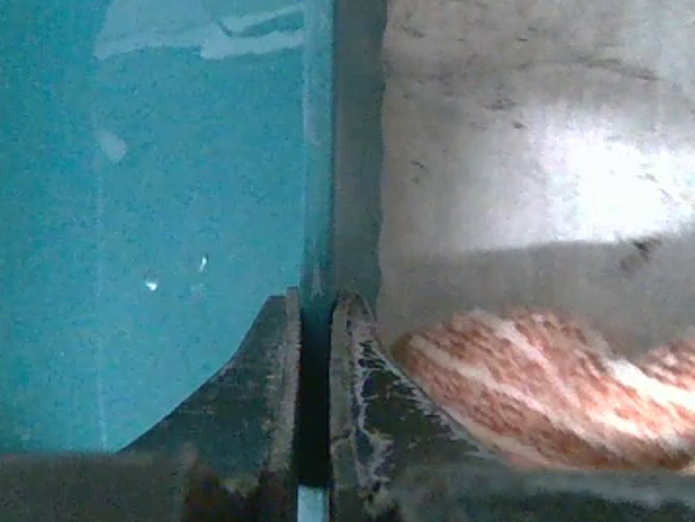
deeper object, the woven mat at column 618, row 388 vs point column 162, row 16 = point column 162, row 16
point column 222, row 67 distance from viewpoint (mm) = 214
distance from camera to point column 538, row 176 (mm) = 195
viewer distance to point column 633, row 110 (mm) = 183
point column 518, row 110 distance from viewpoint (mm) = 194
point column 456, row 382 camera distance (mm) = 189
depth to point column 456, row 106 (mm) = 200
